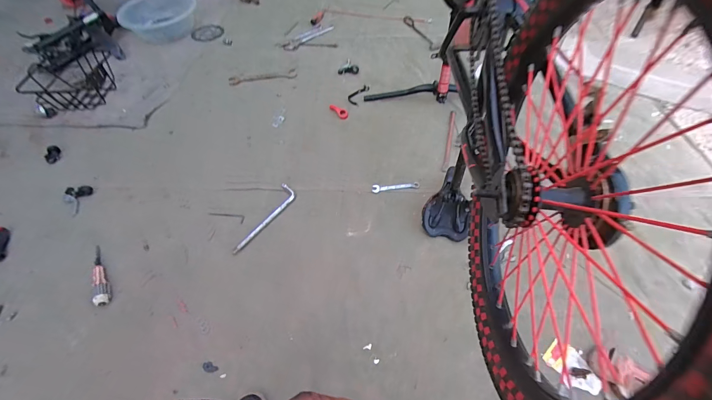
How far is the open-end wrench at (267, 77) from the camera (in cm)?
126.1
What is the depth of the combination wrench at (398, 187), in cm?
96.3
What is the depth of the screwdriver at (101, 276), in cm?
82.9
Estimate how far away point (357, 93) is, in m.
1.23
